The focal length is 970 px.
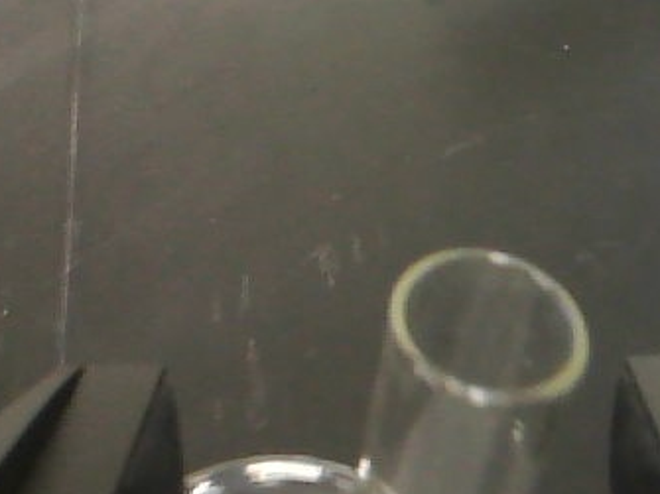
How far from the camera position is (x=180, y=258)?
1.124 ft

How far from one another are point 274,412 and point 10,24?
1.004ft

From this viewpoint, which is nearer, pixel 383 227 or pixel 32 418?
pixel 32 418

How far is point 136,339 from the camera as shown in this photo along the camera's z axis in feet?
1.073

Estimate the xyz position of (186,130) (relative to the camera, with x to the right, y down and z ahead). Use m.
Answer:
(-0.057, -0.046, 0.386)

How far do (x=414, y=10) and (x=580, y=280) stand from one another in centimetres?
15.0

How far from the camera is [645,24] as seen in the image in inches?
12.47

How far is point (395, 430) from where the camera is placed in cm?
9.4

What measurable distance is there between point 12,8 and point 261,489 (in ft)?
1.364

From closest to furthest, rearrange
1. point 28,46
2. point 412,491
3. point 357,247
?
1. point 412,491
2. point 357,247
3. point 28,46

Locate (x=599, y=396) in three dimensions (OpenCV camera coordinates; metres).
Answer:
(0.068, 0.038, 0.247)

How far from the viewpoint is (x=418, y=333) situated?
3.91 inches

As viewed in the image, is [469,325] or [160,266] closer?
[469,325]

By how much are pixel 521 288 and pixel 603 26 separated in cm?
25.1

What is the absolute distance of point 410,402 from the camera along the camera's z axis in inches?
3.42

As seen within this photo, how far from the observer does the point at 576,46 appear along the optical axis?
0.324m

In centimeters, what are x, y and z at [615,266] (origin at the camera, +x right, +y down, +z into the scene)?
(7.9, 0.6, 26.7)

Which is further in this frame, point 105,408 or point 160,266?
point 160,266

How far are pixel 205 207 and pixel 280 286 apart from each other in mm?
55

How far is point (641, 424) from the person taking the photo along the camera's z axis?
0.099 m

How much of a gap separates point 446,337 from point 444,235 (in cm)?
19.8

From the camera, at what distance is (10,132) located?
1.437 ft

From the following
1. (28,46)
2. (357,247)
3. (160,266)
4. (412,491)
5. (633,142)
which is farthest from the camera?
(28,46)
